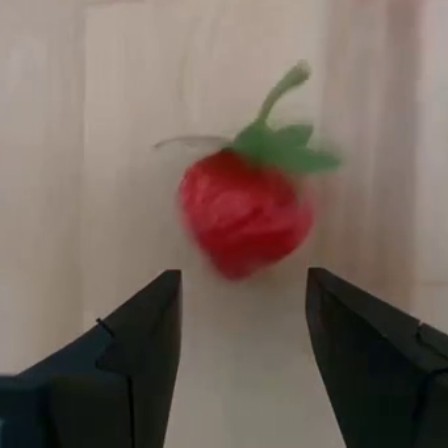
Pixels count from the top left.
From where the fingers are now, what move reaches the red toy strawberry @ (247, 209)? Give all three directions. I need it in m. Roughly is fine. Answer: Right 0.00 meters, up 0.02 meters and back 0.00 meters.
